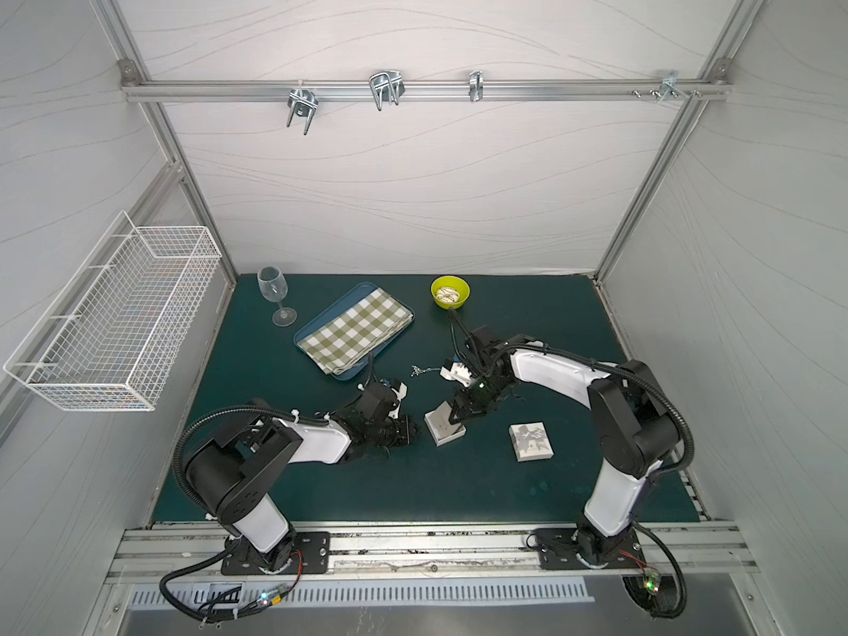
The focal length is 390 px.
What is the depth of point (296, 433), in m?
0.502
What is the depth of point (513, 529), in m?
0.794
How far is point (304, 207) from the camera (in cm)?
105.4
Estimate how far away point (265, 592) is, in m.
0.706
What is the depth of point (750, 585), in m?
0.728
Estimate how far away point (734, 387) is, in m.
0.783
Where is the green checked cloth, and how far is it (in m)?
(347, 339), 1.077 m
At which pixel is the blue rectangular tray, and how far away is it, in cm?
(335, 311), 114.1 cm
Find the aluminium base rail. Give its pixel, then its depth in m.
(363, 553), 0.764 m
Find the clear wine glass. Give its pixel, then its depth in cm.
(272, 283), 99.7 cm
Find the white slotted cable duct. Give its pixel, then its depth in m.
(209, 597), 0.730 m
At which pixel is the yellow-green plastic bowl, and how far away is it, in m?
(461, 286), 1.165 m
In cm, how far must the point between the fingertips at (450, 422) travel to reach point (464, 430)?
3.8
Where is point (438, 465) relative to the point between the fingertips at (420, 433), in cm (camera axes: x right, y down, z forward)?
4.1, 6.2, -2.9
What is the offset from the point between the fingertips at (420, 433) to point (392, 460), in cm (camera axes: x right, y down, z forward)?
-6.3, 5.0, -3.6
